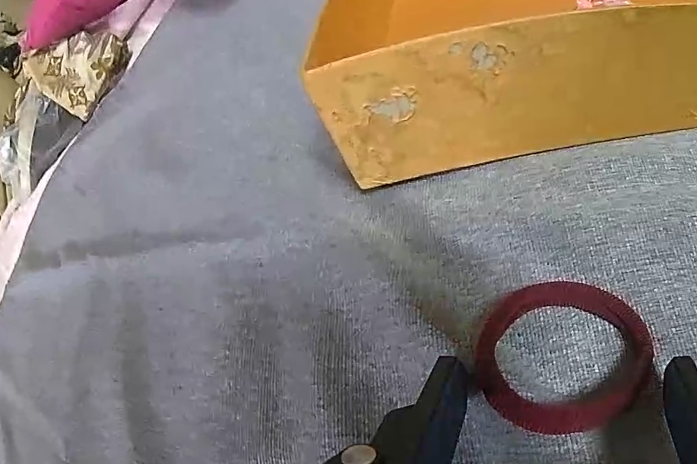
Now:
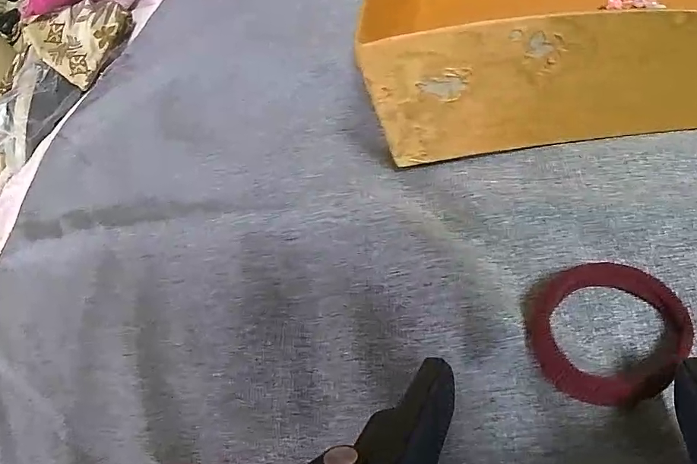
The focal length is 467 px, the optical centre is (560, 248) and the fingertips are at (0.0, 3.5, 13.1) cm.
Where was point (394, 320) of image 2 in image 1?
[350, 345]
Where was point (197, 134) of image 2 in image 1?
[180, 163]
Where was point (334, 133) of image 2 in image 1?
[303, 157]
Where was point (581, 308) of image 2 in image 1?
[536, 329]
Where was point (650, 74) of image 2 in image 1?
[608, 78]
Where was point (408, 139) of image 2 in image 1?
[366, 161]
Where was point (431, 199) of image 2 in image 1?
[391, 220]
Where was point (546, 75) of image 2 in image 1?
[496, 87]
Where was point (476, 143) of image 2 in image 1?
[436, 161]
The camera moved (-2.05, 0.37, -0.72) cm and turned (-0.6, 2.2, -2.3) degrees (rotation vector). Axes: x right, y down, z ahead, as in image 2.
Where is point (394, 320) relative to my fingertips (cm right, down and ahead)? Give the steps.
Match in image 1: (350, 345)
Lens distortion: too large to triangulate
Depth by eye ≈ 14.5 cm
Right of the camera ≈ -5.5 cm
Down from the camera ≈ 2.4 cm
Offset = (right, down, depth) - fingertips = (-5.5, 2.4, 14.5) - (0.0, 3.5, 13.1) = (-5.5, -1.1, 1.4) cm
Between the fingers? no
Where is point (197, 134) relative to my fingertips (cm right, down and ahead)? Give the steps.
Match in image 1: (180, 163)
Lens distortion: too large to triangulate
Depth by eye ≈ 19.7 cm
Right of the camera ≈ -20.4 cm
Down from the camera ≈ -6.4 cm
Offset = (right, down, depth) - fingertips = (-20.4, -6.4, 19.7) - (0.0, 3.5, 13.1) = (-20.4, -9.9, 6.6) cm
Between the fingers? no
